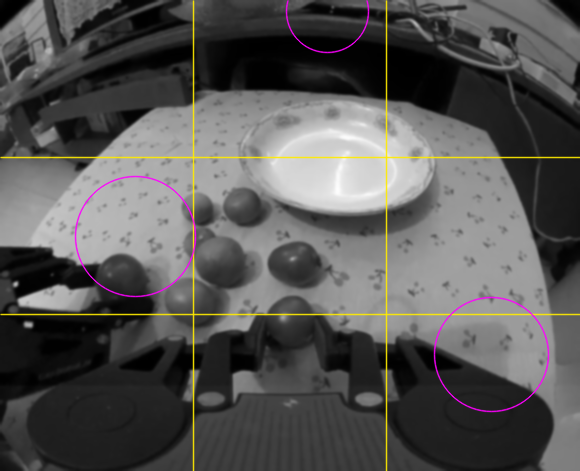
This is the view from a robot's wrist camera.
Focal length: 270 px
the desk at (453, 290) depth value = 0.176 m.
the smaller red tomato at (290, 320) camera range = 0.130 m.
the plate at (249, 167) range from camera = 0.224 m.
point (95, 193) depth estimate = 0.263 m.
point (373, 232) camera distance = 0.211 m.
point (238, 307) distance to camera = 0.182 m.
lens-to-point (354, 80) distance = 0.355 m.
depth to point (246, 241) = 0.214 m.
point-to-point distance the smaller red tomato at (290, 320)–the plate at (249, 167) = 0.148 m.
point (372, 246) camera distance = 0.204 m.
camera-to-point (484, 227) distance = 0.206 m.
